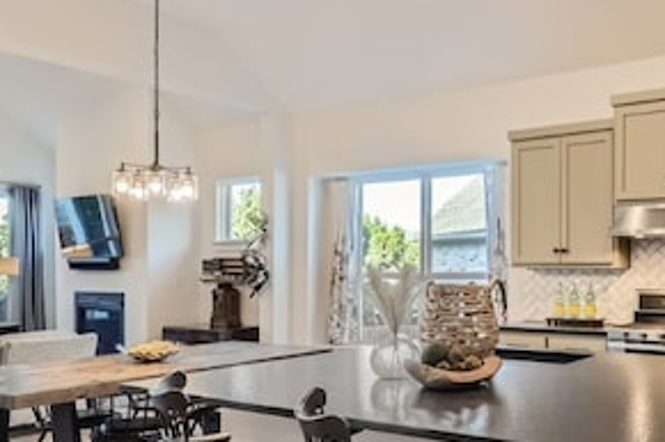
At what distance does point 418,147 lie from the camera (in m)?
6.38

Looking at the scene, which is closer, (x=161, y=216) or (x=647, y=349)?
(x=647, y=349)

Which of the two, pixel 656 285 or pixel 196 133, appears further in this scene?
pixel 196 133

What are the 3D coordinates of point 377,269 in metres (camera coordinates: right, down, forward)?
(0.18, 0.18, 2.45)

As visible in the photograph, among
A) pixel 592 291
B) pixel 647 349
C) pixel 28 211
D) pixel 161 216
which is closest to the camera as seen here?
pixel 647 349

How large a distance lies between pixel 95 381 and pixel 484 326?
2320mm

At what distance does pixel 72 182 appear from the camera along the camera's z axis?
365 inches

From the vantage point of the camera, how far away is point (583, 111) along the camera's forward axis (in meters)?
5.20

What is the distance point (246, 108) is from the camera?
7.29 m

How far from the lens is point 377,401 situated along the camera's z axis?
7.13 feet

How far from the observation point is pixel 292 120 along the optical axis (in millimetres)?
7574

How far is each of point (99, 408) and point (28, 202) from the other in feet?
19.9

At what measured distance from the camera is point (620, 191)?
4524 millimetres

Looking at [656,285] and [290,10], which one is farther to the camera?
[290,10]

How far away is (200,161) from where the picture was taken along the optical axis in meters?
8.55

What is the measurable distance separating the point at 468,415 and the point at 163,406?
2.95ft

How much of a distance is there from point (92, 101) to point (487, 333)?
7.67 metres

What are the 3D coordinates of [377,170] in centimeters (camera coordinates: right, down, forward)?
(49, -50, 675)

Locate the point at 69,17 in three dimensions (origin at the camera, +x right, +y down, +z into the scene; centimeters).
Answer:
(-188, -152, 572)

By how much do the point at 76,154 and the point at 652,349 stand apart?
24.4ft

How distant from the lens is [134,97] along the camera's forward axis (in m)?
8.51

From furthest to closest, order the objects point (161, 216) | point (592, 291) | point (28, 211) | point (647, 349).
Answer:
point (28, 211) → point (161, 216) → point (592, 291) → point (647, 349)

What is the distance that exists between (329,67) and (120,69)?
68.7 inches
